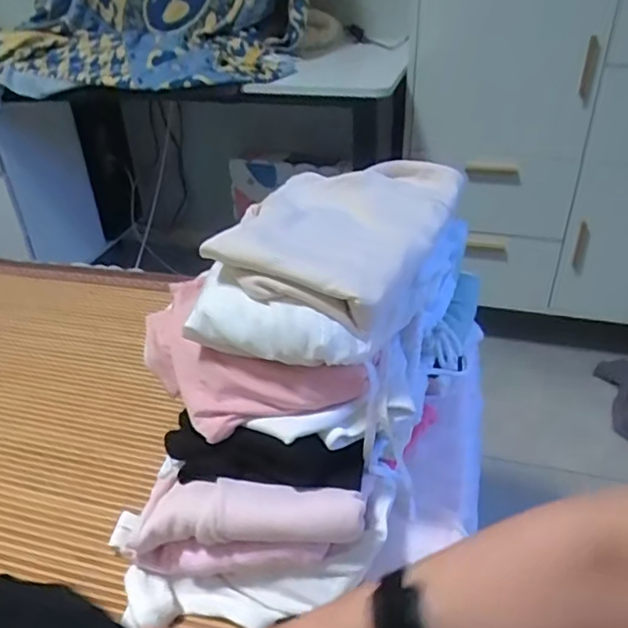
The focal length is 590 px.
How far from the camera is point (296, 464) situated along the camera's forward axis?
0.515m

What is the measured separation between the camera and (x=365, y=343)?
0.492m

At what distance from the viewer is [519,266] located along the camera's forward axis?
145.6 centimetres

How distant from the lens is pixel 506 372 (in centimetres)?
155.6

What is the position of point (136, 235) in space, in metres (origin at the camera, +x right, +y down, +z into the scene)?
(-0.672, -0.297, 2.219)

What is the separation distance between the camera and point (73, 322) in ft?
3.015

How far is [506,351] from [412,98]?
73.1cm

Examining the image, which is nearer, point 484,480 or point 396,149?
point 484,480

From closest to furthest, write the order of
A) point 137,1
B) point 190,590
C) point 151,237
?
1. point 190,590
2. point 137,1
3. point 151,237

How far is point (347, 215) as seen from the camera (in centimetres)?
57.7

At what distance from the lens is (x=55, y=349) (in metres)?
0.873

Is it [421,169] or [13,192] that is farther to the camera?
[13,192]

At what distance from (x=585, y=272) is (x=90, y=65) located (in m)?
1.323

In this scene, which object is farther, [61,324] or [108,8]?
[108,8]

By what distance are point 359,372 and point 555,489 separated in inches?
35.15

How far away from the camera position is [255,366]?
0.533 meters

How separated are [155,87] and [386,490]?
1.120 meters

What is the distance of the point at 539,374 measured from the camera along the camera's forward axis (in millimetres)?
1550

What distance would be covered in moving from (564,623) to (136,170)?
2254 millimetres

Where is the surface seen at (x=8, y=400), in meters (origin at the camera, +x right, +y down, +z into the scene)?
(-0.422, 0.119, 0.809)

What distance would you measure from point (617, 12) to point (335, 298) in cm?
98.6

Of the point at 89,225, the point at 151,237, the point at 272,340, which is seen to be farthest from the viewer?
the point at 151,237

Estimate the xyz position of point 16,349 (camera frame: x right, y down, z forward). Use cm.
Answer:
(-44.5, 5.3, 87.9)
